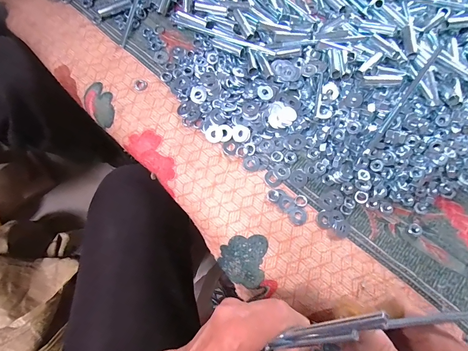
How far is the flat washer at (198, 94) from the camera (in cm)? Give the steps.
Edge pixels: (198, 86), (198, 104)
Real size ≈ 2.1 cm
Apparent size = 104 − 86 = 18 px
Focal length ≈ 280 px
Depth = focal length × real size ÷ apparent size = 280 × 2.1 ÷ 18 = 32.7 cm
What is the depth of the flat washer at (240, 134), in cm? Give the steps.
Edge pixels: (232, 133), (250, 133)
Real size ≈ 2.1 cm
Apparent size = 250 − 232 = 18 px
Depth = focal length × real size ÷ apparent size = 280 × 2.1 ÷ 18 = 32.7 cm
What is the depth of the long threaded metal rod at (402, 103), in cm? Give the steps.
Edge pixels: (440, 46), (368, 150)
Real size ≈ 13.6 cm
Apparent size = √((440 − 368)² + (150 − 46)²) = 126 px
Depth = focal length × real size ÷ apparent size = 280 × 13.6 ÷ 126 = 30.2 cm
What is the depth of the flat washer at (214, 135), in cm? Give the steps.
Edge pixels: (214, 124), (213, 143)
Real size ≈ 2.1 cm
Apparent size = √((214 − 213)² + (143 − 124)²) = 19 px
Depth = focal length × real size ÷ apparent size = 280 × 2.1 ÷ 19 = 30.9 cm
